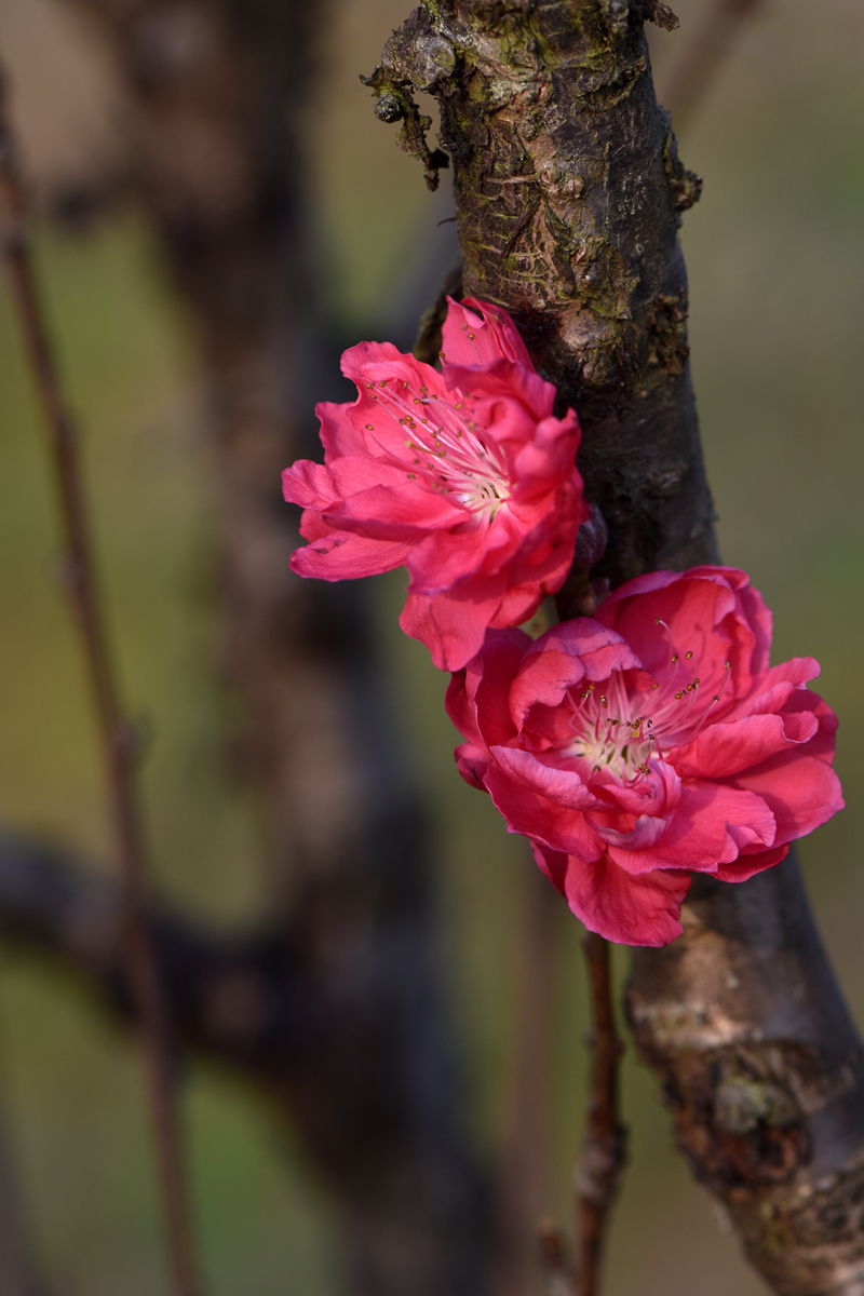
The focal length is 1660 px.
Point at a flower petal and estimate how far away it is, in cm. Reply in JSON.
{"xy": [619, 896], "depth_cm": 17.9}
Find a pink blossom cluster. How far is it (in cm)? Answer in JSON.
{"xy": [578, 694], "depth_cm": 18.8}
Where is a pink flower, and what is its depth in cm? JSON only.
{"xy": [649, 745], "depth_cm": 19.1}
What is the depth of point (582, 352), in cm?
17.7
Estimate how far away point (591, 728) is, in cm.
19.0
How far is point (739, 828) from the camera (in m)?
0.175
